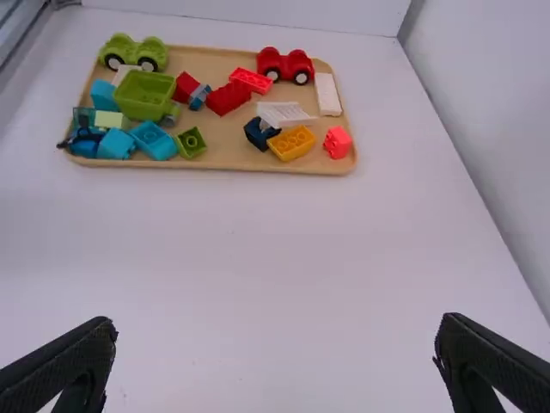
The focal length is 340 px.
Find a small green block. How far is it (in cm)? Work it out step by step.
Location: (192, 145)
Edges: (177, 150), (202, 137)
Span in pixels = √((202 − 177)² + (150 − 137)²) = 28 px
True span ≈ 3.7 cm
Distance = focal length × true span ÷ span in pixels = 340 × 3.7 ÷ 28 = 44.9 cm
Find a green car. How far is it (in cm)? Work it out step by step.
Location: (121, 51)
Edges: (100, 52), (167, 52)
Span in pixels = 167 − 100 = 67 px
True span ≈ 9.6 cm
Distance = focal length × true span ÷ span in pixels = 340 × 9.6 ÷ 67 = 48.7 cm
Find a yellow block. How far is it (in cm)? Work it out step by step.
Location: (293, 144)
Edges: (287, 131), (298, 157)
Span in pixels = √((298 − 287)² + (157 − 131)²) = 28 px
True span ≈ 3.9 cm
Distance = focal length × true span ÷ span in pixels = 340 × 3.9 ÷ 28 = 47.4 cm
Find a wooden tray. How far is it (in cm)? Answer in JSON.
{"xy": [209, 64], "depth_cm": 55.6}
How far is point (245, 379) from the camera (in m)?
0.299
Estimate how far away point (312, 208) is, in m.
0.420
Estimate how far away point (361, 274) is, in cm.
37.7
